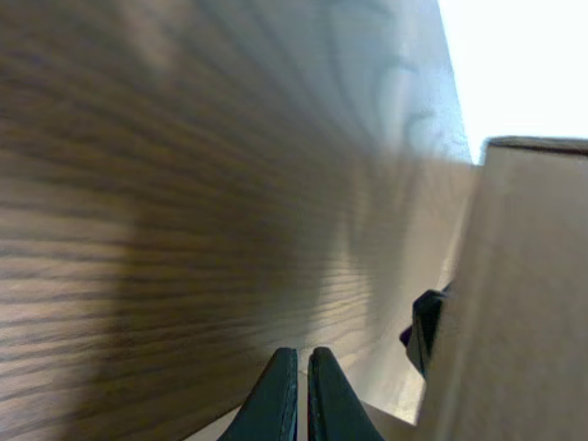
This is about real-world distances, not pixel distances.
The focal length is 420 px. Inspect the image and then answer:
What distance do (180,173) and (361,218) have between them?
0.710ft

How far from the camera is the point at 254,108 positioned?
16.3 centimetres

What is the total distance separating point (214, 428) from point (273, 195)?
0.123m

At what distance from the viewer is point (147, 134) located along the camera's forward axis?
121 millimetres

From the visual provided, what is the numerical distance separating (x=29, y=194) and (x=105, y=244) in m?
0.027

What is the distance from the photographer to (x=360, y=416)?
0.063m

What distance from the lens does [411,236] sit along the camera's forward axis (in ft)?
1.771

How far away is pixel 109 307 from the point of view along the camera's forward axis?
0.127m

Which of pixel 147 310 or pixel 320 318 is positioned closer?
pixel 147 310

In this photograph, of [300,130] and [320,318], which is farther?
[320,318]

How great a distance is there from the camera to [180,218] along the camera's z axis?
0.144 metres

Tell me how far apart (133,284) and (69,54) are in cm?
7.0

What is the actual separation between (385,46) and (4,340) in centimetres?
25.2

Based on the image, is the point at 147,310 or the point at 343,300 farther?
the point at 343,300

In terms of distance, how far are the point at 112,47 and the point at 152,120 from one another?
0.074 ft

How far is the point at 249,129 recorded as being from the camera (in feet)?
0.537

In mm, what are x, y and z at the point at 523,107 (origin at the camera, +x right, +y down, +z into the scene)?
(323, -159, 574)

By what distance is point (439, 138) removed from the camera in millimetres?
516

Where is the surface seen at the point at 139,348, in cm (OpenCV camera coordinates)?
(-5.4, 4.5, 14.5)

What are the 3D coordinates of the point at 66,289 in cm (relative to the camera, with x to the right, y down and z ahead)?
(-6.2, 1.9, 11.3)

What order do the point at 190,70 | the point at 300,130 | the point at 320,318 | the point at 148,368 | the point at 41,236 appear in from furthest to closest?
the point at 320,318, the point at 300,130, the point at 148,368, the point at 190,70, the point at 41,236

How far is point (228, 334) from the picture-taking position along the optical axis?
197 millimetres

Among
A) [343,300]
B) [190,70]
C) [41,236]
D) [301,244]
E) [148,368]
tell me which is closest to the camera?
[41,236]
